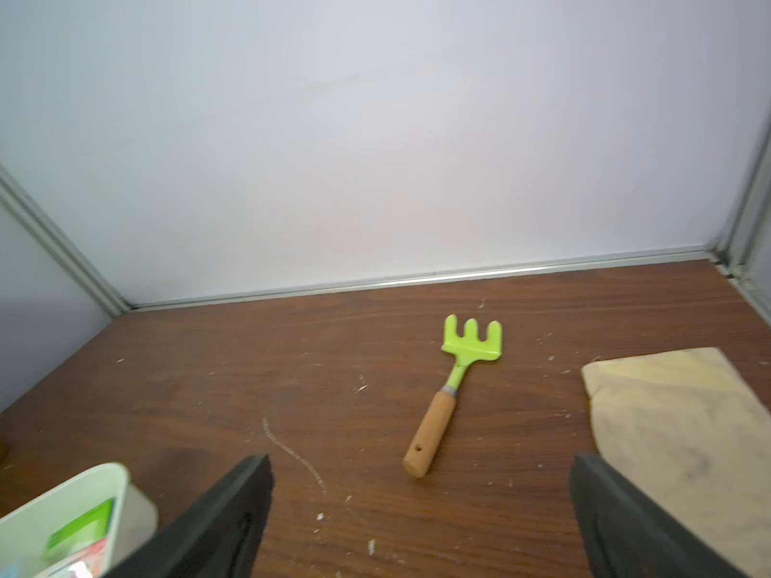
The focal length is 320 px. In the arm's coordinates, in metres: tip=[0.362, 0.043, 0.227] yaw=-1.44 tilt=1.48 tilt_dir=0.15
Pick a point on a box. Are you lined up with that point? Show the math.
Box: at (80, 480)
Going straight down, the gripper lands: below the image
Offset right in the image ≈ -0.395 m
Offset up in the image ≈ 0.136 m
Image right, in the arm's axes = (cos(yaw), sin(yaw)) = (cos(-1.44), sin(-1.44)) = (0.130, -0.991)
Image up, in the arm's axes = (-sin(yaw), cos(yaw)) = (0.991, 0.130)
Move = offset right × image right + offset up × image up = -0.395 × (0.130, -0.991) + 0.136 × (0.991, 0.130) = (0.083, 0.409) m
Target = tip + move = (0.362, 0.043) + (0.083, 0.409) = (0.445, 0.452) m
Distance to move = √(0.083² + 0.409²) = 0.417 m
Lined up (within 0.02 m)? 0.417 ≥ 0.02, so no
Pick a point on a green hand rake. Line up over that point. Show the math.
Green hand rake: at (460, 374)
Going straight down, the gripper lands: below the image
Offset right in the image ≈ 0.015 m
Offset up in the image ≈ 0.218 m
Image right, in the arm's axes = (cos(yaw), sin(yaw)) = (cos(-1.44), sin(-1.44)) = (0.130, -0.991)
Image up, in the arm's axes = (-sin(yaw), cos(yaw)) = (0.991, 0.130)
Move = offset right × image right + offset up × image up = 0.015 × (0.130, -0.991) + 0.218 × (0.991, 0.130) = (0.218, 0.013) m
Target = tip + move = (0.362, 0.043) + (0.218, 0.013) = (0.580, 0.056) m
Distance to move = √(0.218² + 0.013²) = 0.218 m
Already lined up (within 0.02 m)? 0.218 ≥ 0.02, so no
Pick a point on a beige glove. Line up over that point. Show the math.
Beige glove: at (681, 426)
Going straight down, the gripper lands: below the image
Offset right in the image ≈ 0.186 m
Offset up in the image ≈ 0.123 m
Image right, in the arm's axes = (cos(yaw), sin(yaw)) = (cos(-1.44), sin(-1.44)) = (0.130, -0.991)
Image up, in the arm's axes = (-sin(yaw), cos(yaw)) = (0.991, 0.130)
Move = offset right × image right + offset up × image up = 0.186 × (0.130, -0.991) + 0.123 × (0.991, 0.130) = (0.146, -0.168) m
Target = tip + move = (0.362, 0.043) + (0.146, -0.168) = (0.508, -0.125) m
Distance to move = √(0.146² + (-0.168)²) = 0.223 m
Already lined up (within 0.02 m)? 0.223 ≥ 0.02, so no
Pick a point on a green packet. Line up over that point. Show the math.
Green packet: at (80, 531)
Going straight down, the gripper lands: below the image
Offset right in the image ≈ -0.377 m
Offset up in the image ≈ 0.099 m
Image right, in the arm's axes = (cos(yaw), sin(yaw)) = (cos(-1.44), sin(-1.44)) = (0.130, -0.991)
Image up, in the arm's axes = (-sin(yaw), cos(yaw)) = (0.991, 0.130)
Move = offset right × image right + offset up × image up = -0.377 × (0.130, -0.991) + 0.099 × (0.991, 0.130) = (0.049, 0.386) m
Target = tip + move = (0.362, 0.043) + (0.049, 0.386) = (0.411, 0.429) m
Distance to move = √(0.049² + 0.386²) = 0.389 m
Already lined up (within 0.02 m)? 0.389 ≥ 0.02, so no
